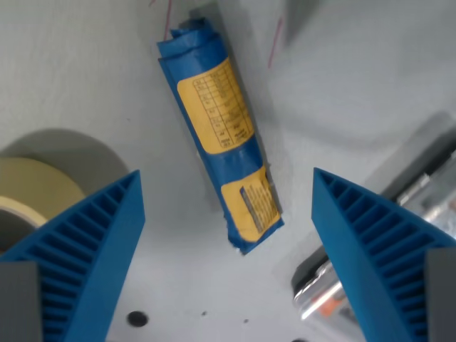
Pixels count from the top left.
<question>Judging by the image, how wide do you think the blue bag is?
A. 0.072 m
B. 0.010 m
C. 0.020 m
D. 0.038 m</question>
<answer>D</answer>
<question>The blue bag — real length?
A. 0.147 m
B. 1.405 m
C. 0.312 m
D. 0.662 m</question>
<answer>A</answer>
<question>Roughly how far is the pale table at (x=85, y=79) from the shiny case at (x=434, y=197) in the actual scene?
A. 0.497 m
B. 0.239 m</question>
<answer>B</answer>
